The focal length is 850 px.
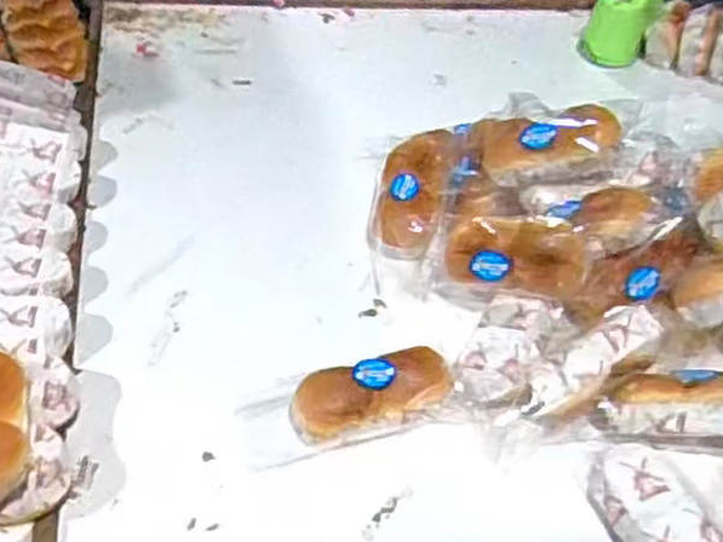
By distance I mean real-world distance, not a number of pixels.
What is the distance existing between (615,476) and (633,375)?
104 mm

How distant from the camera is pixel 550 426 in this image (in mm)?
786

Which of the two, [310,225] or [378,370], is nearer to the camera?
[378,370]

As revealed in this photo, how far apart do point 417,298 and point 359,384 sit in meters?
0.163

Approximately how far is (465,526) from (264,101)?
26.49 inches

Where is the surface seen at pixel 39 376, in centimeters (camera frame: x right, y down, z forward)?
(-27.2, 9.0, 71.6)

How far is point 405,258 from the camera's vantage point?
0.924 metres

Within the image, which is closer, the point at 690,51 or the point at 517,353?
the point at 517,353

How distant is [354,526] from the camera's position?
70.5 cm

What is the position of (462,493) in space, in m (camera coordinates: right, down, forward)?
(0.087, 0.193, 0.735)

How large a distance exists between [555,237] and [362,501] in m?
0.307

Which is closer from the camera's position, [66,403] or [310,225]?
[66,403]

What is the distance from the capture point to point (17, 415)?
0.665 m

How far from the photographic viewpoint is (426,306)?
0.881m

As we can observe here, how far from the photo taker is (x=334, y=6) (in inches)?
52.74

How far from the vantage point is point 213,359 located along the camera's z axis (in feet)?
2.676

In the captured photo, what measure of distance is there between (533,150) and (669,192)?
142 millimetres

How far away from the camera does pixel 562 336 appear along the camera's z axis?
83.0 centimetres

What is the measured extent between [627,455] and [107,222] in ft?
1.950

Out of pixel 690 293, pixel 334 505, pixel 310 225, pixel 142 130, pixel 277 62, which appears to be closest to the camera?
pixel 334 505

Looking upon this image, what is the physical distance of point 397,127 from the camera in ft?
3.703

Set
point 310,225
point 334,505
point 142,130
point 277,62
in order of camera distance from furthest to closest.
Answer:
point 277,62
point 142,130
point 310,225
point 334,505

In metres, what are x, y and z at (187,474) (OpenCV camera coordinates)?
(-0.150, 0.176, 0.728)
